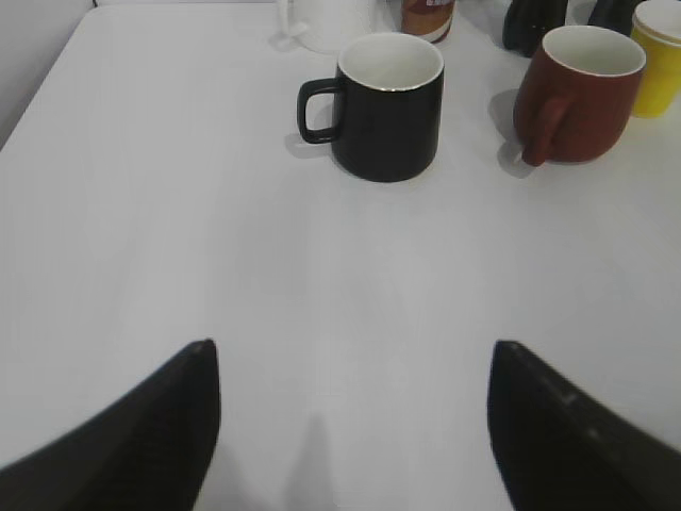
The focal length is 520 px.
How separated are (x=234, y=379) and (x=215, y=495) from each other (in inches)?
2.48

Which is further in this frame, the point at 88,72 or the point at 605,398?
the point at 88,72

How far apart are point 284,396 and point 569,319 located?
7.34 inches

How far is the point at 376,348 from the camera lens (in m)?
0.323

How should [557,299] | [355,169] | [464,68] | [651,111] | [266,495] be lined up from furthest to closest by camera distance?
1. [464,68]
2. [651,111]
3. [355,169]
4. [557,299]
5. [266,495]

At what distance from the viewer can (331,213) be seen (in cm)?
40.1

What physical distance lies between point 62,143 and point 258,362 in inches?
11.16

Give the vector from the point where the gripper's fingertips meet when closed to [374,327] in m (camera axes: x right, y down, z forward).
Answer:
(0.019, 0.025, 0.212)

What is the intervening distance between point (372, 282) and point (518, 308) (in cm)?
9.6

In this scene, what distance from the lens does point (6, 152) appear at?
1.466ft

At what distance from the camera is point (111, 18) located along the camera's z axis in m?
0.607

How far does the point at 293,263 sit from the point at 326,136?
0.118 m

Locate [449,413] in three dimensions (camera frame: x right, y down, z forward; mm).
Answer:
(61, 99, 296)

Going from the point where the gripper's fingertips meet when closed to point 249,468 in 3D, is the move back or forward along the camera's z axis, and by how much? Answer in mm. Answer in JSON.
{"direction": "forward", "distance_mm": 155}

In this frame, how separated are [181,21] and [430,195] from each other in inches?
15.03

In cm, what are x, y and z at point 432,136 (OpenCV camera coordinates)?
(7.2, -7.9, 40.8)

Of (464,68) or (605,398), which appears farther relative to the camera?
(464,68)

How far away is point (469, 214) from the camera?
400 millimetres

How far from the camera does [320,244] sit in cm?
37.9

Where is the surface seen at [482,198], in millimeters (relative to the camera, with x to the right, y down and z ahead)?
(111, -31, 412)

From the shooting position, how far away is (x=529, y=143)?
418 mm

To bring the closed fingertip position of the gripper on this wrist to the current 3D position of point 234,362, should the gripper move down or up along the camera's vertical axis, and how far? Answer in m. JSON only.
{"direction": "down", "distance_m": 0.043}

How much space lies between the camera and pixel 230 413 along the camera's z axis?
0.295 m

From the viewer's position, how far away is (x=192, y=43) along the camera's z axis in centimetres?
57.1

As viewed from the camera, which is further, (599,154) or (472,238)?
(599,154)

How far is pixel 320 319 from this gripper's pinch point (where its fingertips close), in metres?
0.217

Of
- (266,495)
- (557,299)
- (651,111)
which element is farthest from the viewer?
(651,111)
